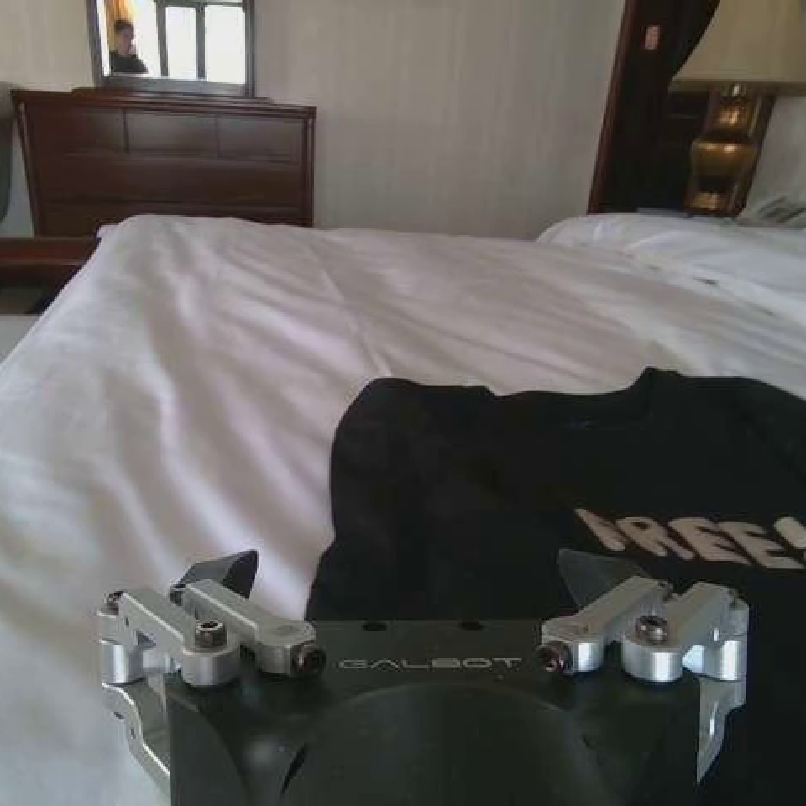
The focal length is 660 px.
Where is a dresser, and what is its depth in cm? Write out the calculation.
Location: (111, 155)
Opposite edges: (25, 164), (312, 157)
Size in the image = sqrt((312 - 25)^2 + (164 - 157)^2) = 287 px
Real size ≈ 112.7 cm
Depth = focal length * real size / size in the image = 660 * 112.7 / 287 = 259.2 cm
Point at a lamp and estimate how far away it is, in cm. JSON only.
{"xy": [749, 57], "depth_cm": 205.6}
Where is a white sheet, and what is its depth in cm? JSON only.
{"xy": [148, 437], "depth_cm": 50.2}
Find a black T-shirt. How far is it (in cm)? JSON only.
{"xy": [704, 479], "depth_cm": 50.6}
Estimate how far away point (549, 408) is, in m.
0.584
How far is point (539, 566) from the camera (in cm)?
36.7
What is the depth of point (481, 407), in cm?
56.0
